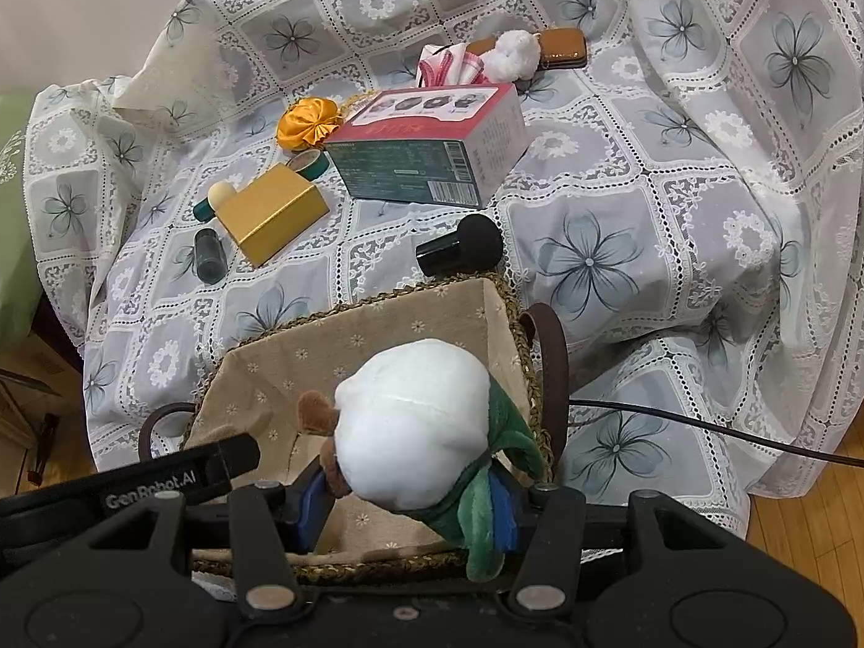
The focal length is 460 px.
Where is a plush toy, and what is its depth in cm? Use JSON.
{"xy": [415, 427], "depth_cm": 10.7}
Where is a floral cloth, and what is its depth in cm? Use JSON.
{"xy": [693, 201], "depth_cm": 27.0}
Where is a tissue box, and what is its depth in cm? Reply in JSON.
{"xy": [450, 145], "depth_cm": 29.5}
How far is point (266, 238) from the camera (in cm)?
38.8
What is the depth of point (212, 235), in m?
0.43
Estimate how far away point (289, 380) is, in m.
0.36
